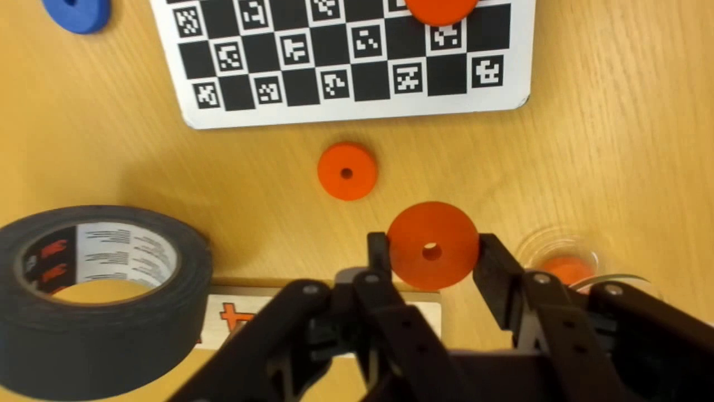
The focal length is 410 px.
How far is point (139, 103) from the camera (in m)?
0.263
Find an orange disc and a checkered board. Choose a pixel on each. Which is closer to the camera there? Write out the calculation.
Orange disc: at (432, 233), depth ≈ 16.4 cm
Checkered board: at (279, 62), depth ≈ 22.8 cm
Compare the depths: 16.4 < 22.8
Answer: orange disc
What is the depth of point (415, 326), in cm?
9.5
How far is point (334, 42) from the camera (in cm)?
21.7
